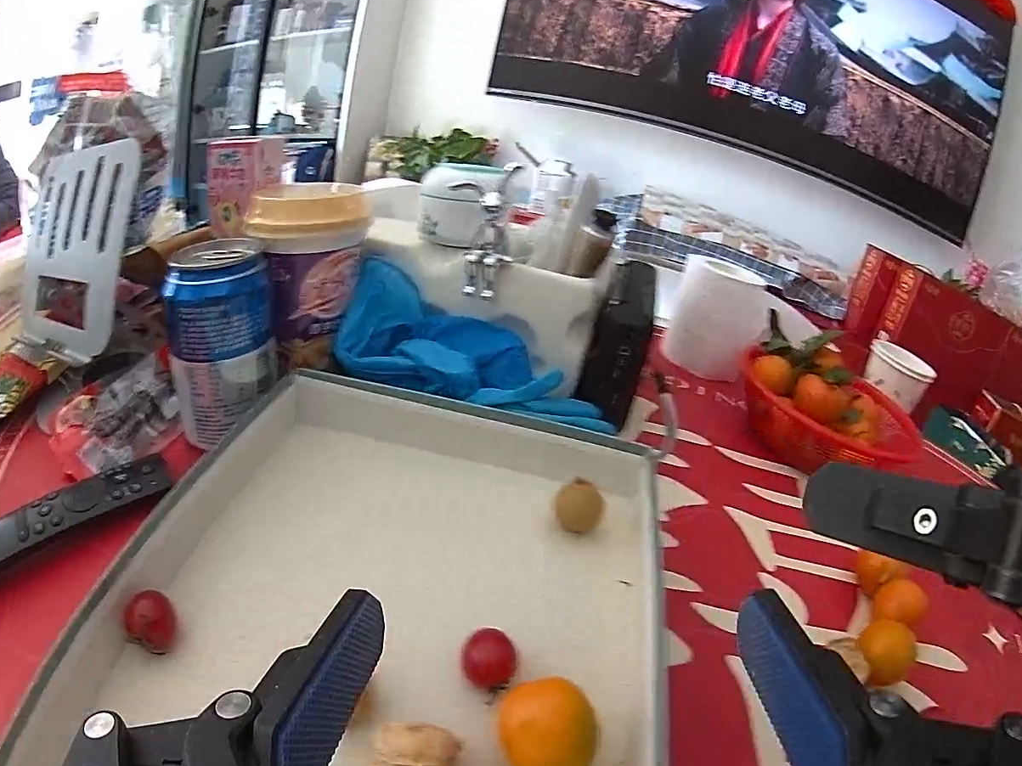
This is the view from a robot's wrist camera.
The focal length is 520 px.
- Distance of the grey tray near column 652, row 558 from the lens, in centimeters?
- Close to 21.5 centimeters.
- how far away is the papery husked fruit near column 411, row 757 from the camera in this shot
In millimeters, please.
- 135 millimeters, roughly.
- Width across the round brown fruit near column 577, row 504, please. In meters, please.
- I'd estimate 0.026 meters.
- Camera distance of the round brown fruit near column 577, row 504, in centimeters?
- I'd estimate 25.2 centimeters.
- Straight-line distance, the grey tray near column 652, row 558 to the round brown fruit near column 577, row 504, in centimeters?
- Around 5.2 centimeters, point to point.
